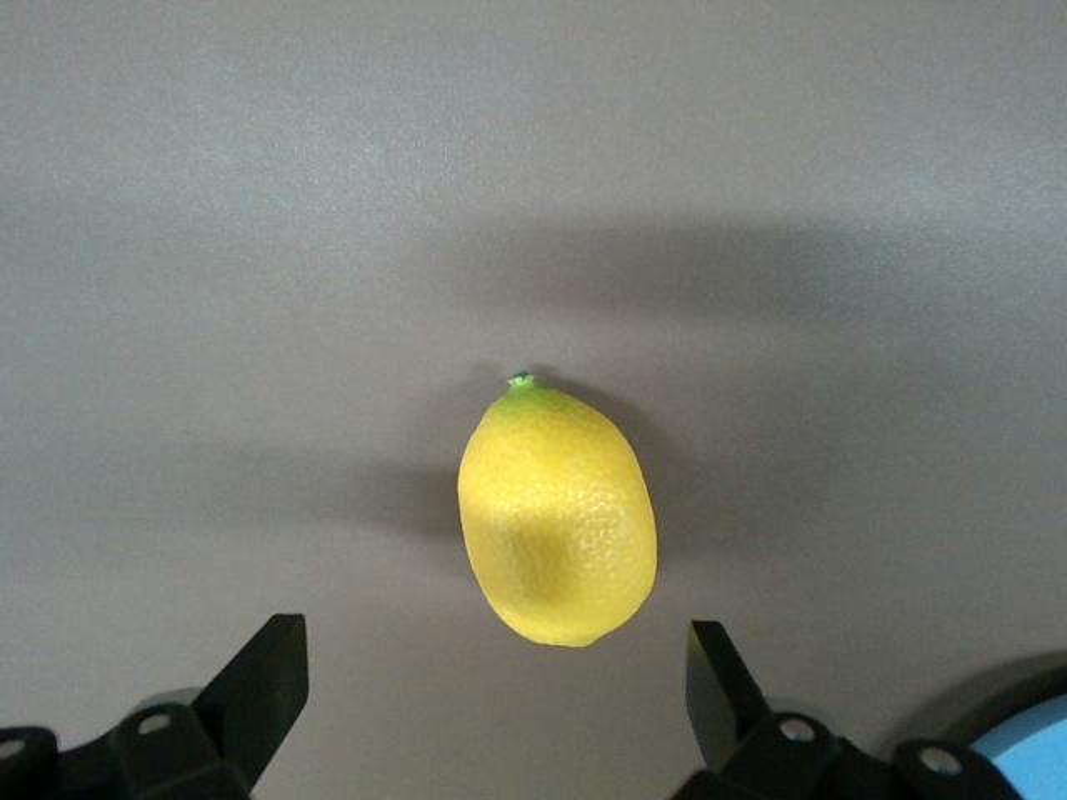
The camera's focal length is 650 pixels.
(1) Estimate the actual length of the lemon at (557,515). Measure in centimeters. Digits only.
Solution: 9.1
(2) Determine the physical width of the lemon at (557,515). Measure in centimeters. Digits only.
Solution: 6.2
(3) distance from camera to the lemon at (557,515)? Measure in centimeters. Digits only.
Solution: 19.2
